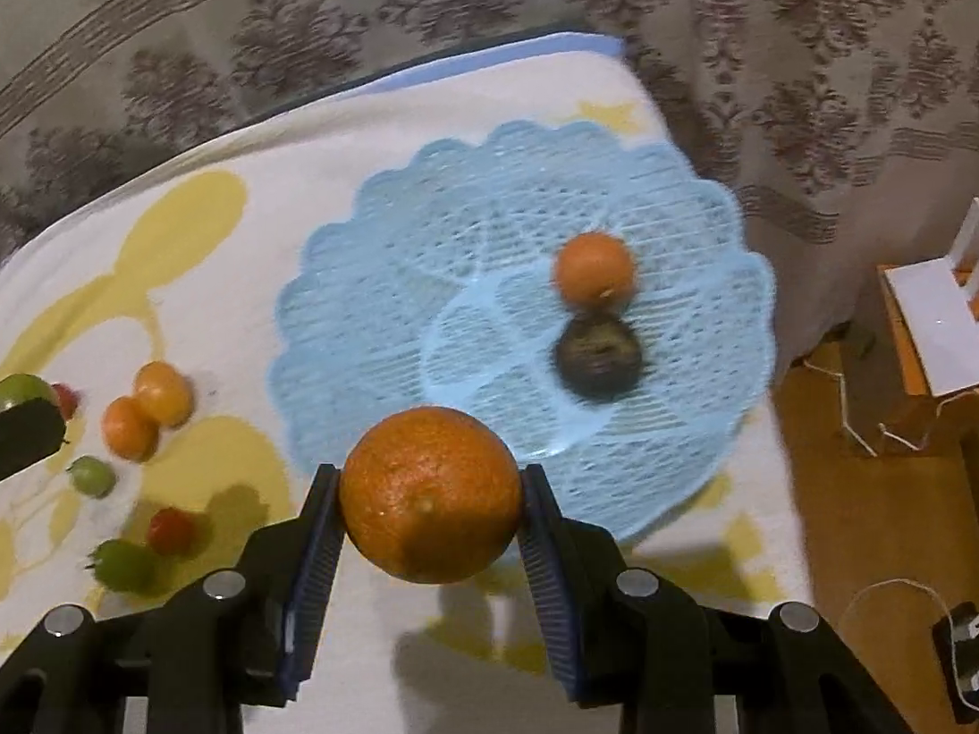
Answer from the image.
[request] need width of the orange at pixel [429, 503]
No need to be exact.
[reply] 4 cm
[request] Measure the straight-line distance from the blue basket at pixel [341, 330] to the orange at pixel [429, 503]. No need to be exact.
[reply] 18 cm
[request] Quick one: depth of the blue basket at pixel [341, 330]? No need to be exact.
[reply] 27 cm
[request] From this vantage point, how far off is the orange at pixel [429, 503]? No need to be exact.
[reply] 10 cm
